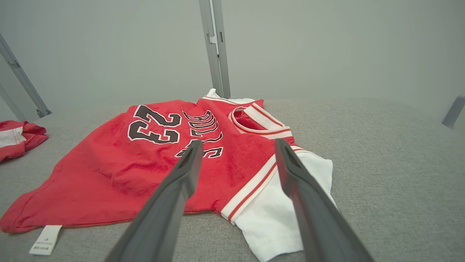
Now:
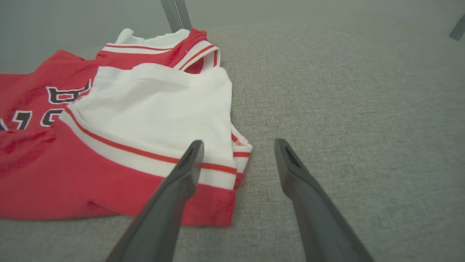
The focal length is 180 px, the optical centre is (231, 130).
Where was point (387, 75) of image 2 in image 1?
[389, 150]
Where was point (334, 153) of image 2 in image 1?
[357, 198]
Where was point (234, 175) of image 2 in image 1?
hidden
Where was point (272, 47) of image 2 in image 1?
[306, 122]
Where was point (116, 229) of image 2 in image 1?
[221, 232]
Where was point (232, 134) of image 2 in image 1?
hidden
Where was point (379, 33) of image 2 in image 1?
[382, 118]
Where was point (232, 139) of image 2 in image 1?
hidden
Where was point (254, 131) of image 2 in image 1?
hidden
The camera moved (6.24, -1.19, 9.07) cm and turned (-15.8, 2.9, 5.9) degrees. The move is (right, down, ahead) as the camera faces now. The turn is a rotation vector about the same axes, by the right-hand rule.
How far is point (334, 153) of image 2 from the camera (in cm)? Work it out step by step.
Match in image 1: (357, 198)
Lens distortion: small
Without the rotation = (357, 198) rotated by (15.8, -2.9, -5.9) degrees = (341, 133)
Disparity in y = 133 − 153 = -20 px
Pixels from centre = 133 − 130 = 3 px
Depth = (focal length × move down − pixels from centre × move ahead) ÷ disparity = (180 × (-1.19) − 3 × 9.07) ÷ (-20) = (-214.2 − 27.21) ÷ (-20) = -241.41 ÷ (-20) = 12.1 cm
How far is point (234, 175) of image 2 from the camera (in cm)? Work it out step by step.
Match in image 1: hidden, so can't triangulate
Estimated depth ≈ 11.8 cm
